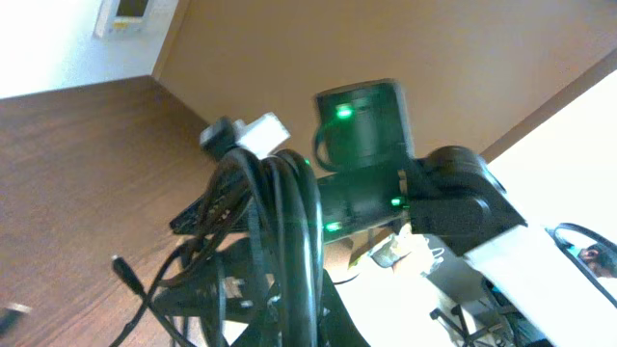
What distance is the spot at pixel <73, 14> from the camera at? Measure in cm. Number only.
59.6

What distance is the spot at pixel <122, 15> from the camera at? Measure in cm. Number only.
68.6

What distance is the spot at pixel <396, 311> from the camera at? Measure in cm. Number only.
225.5

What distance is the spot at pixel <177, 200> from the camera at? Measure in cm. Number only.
67.3

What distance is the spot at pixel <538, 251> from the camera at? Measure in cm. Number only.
23.5

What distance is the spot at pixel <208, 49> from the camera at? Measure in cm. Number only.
85.3

